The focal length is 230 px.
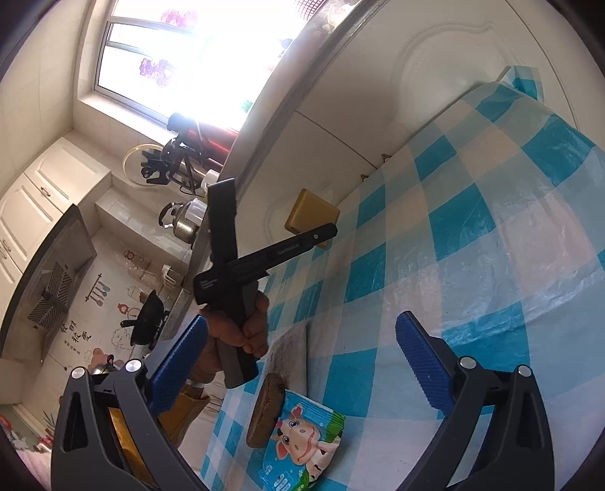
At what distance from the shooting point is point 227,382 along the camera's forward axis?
210 millimetres

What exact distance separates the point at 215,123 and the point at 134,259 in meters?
1.053

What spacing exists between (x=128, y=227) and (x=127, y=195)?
0.237 m

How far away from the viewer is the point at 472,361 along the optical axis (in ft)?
0.198

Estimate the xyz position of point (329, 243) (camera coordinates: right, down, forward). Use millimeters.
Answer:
(39, -11, 363)

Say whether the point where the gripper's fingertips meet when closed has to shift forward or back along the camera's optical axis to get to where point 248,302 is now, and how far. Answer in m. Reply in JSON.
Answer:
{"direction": "forward", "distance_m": 0.087}

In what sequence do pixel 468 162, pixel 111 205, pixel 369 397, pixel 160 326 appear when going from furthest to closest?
1. pixel 111 205
2. pixel 160 326
3. pixel 468 162
4. pixel 369 397

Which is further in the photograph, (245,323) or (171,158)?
(171,158)

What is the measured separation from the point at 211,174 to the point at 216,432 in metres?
0.737

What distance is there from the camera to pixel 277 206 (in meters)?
0.463

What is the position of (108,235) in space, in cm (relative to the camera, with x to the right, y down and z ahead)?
(-132.0, -9.6, 115.9)

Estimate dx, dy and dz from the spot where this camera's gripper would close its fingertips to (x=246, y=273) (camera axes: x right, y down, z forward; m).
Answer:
(-0.051, -0.016, 0.068)

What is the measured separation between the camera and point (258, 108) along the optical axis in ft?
0.965

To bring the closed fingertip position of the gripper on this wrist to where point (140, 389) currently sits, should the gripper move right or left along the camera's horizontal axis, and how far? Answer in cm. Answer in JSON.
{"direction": "left", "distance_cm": 5.4}

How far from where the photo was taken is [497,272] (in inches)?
4.06

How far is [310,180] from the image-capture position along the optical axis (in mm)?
401

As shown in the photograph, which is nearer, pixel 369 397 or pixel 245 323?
pixel 369 397

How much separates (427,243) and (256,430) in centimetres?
22.7

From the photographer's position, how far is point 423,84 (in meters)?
0.229

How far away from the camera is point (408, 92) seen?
246 mm

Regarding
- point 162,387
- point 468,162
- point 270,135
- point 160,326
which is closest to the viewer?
point 162,387

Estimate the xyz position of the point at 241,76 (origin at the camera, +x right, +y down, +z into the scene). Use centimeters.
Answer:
(-27.3, -75.0, 77.5)

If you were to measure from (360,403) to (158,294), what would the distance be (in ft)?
4.693

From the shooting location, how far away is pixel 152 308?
890 millimetres

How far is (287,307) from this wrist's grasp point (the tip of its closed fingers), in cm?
24.6

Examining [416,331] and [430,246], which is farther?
[430,246]

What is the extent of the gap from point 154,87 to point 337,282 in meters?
1.385
